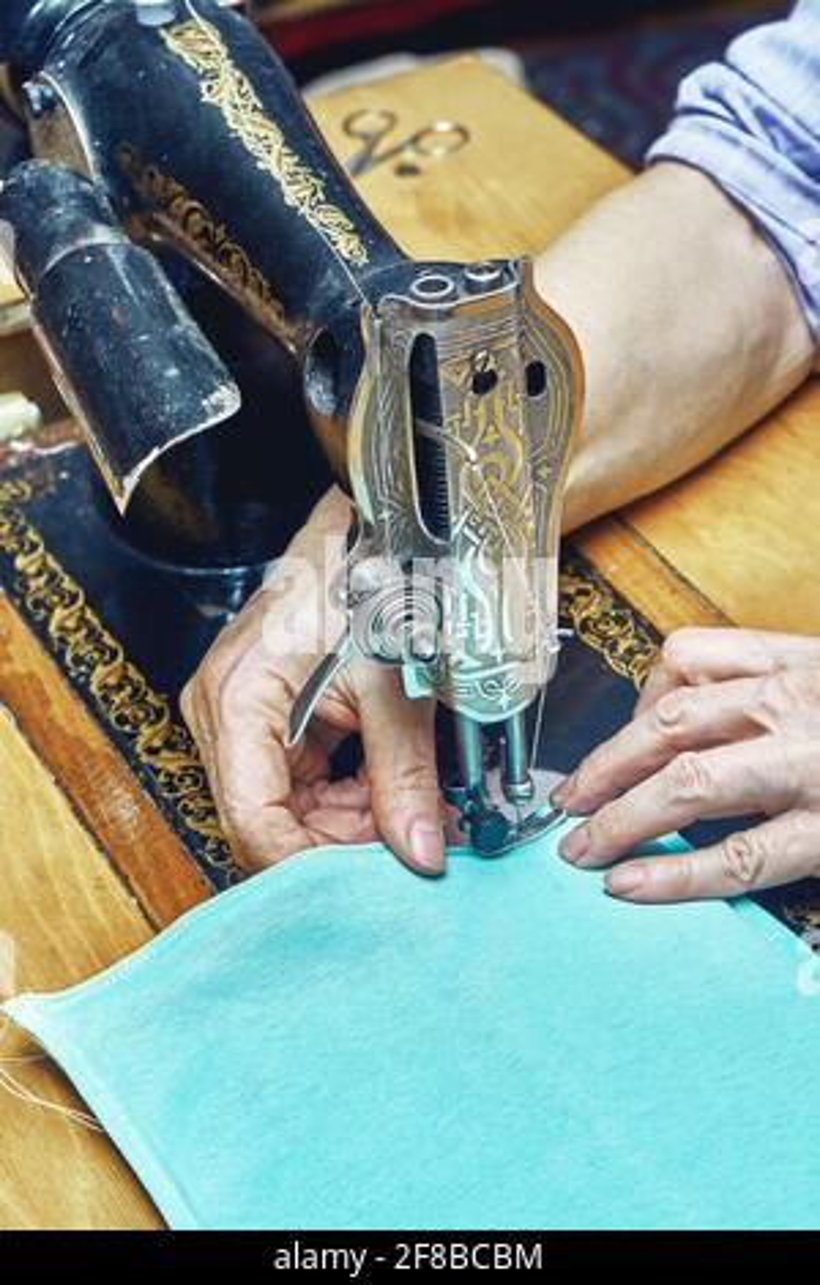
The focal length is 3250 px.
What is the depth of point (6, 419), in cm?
114.9
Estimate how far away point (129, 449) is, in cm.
90.1
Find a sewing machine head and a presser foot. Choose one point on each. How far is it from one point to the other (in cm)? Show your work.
Sewing machine head: at (463, 512), depth ≈ 88.9 cm
Presser foot: at (498, 824), depth ≈ 97.4 cm
Gap across the image ≈ 9.1 cm
Depth gap = 97.4 - 88.9 = 8.5 cm
Straight-line distance = √(gap across the image² + depth gap²) = √(9.1² + 8.5²) = 12.5 cm
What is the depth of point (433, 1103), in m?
0.903
